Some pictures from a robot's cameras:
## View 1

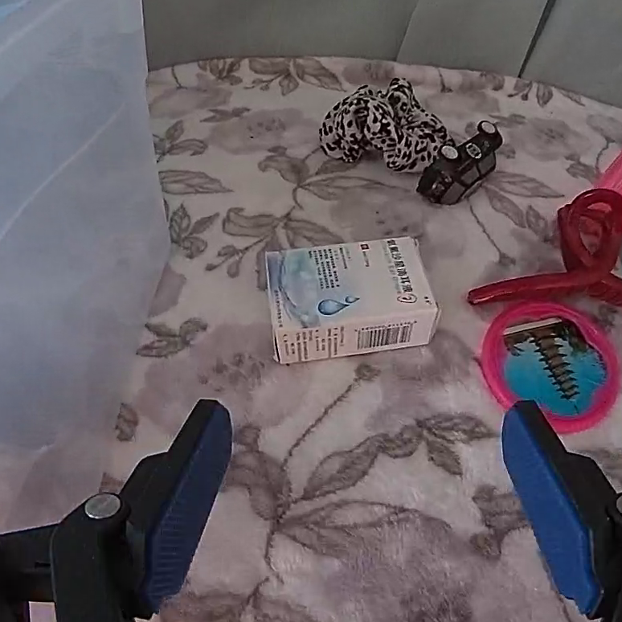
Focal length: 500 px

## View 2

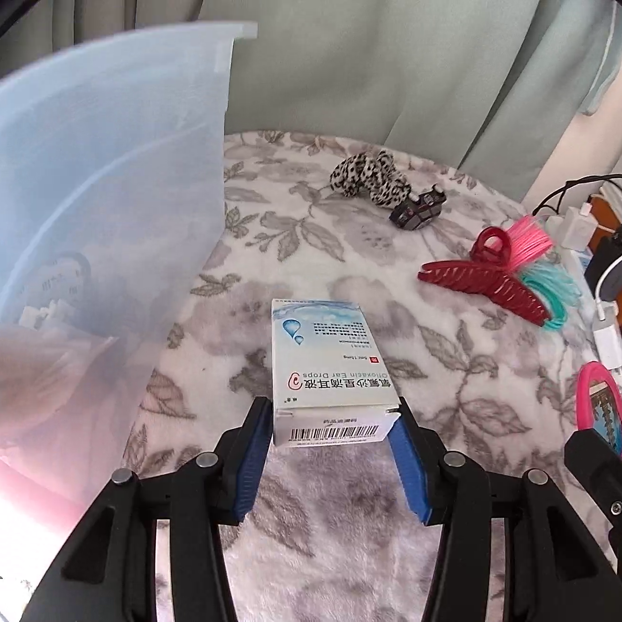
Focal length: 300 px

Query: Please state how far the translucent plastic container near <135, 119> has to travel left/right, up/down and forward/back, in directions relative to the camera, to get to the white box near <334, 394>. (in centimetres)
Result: right 7.1, then down 9.8, then forward 3.4
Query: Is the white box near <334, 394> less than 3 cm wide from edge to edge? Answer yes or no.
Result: No
